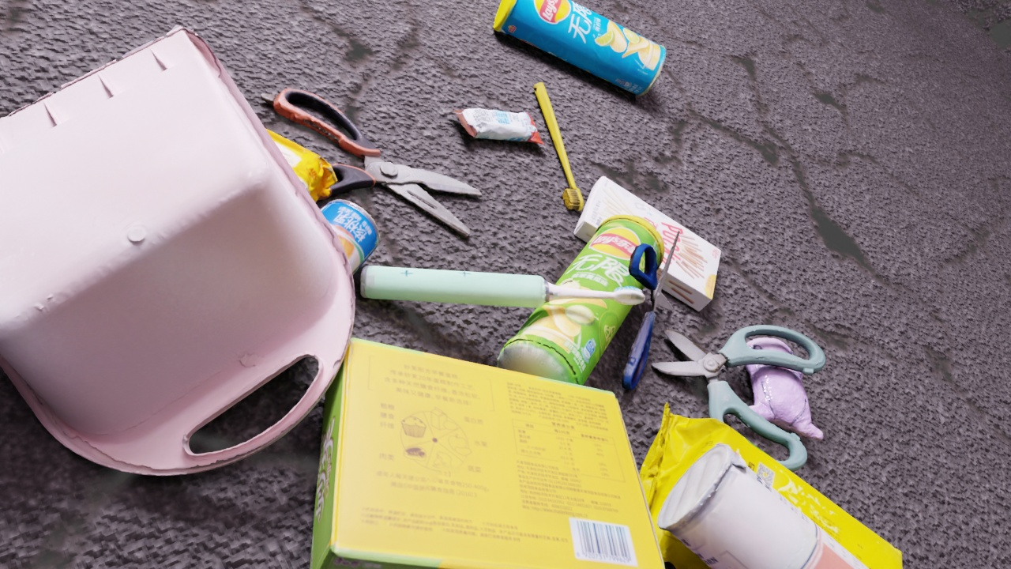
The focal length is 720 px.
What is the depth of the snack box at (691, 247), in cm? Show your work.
Edge pixels: (584, 204), (715, 286)
True size parallel to the image plane ≈ 16.2 cm
Size in the image = √((715 - 584)² + (286 - 204)²) = 155 px
Depth = focal length · true size / size in the image = 720 · 16.2 / 155 = 75.3 cm
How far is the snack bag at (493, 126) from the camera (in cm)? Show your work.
Edge pixels: (458, 120), (536, 127)
True size parallel to the image plane ≈ 8.3 cm
Size in the image = √((536 - 458)² + (127 - 120)²) = 78 px
Depth = focal length · true size / size in the image = 720 · 8.3 / 78 = 76.6 cm
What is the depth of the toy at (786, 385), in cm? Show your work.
Edge pixels: (766, 336), (802, 436)
True size parallel to the image plane ≈ 10.3 cm
Size in the image = √((802 - 766)² + (436 - 336)²) = 106 px
Depth = focal length · true size / size in the image = 720 · 10.3 / 106 = 70.0 cm
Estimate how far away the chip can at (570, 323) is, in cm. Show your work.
Edge pixels: (650, 223), (530, 374)
True size parallel to the image plane ≈ 16.8 cm
Size in the image = √((650 - 530)² + (374 - 223)²) = 193 px
Depth = focal length · true size / size in the image = 720 · 16.8 / 193 = 62.7 cm
